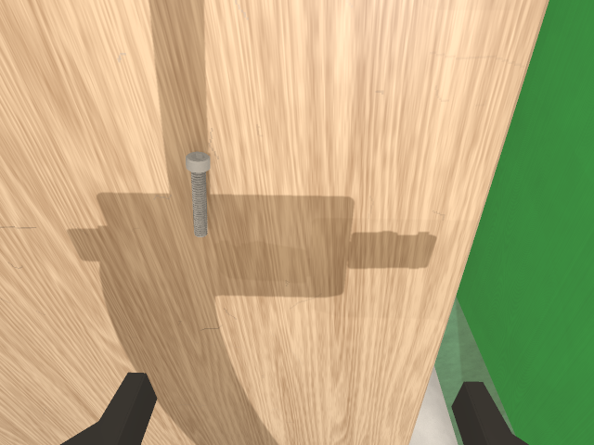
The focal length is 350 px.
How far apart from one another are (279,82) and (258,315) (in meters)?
0.13

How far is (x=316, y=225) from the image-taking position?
0.527 ft

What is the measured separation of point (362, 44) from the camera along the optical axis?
0.12 meters

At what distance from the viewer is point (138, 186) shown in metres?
0.15

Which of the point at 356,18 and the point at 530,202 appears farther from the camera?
the point at 530,202

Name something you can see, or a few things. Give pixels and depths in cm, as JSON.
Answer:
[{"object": "bolt", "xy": [200, 190], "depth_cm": 14.3}]

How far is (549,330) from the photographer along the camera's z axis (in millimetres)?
668

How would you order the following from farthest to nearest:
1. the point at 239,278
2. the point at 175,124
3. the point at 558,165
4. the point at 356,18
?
1. the point at 558,165
2. the point at 239,278
3. the point at 175,124
4. the point at 356,18

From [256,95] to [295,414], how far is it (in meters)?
0.24

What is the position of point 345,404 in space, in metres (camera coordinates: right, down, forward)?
(0.036, 0.135, 0.260)

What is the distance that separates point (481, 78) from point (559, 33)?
0.70 meters

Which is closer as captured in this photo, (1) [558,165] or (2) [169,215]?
(2) [169,215]

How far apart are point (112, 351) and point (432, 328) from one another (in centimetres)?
20.0

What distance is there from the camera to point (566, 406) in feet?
2.06

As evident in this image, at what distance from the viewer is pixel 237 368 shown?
0.772 ft

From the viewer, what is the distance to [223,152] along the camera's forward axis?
140mm

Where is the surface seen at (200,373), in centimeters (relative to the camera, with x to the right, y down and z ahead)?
(-6.5, 10.3, 24.0)

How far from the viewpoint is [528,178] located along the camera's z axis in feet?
2.37
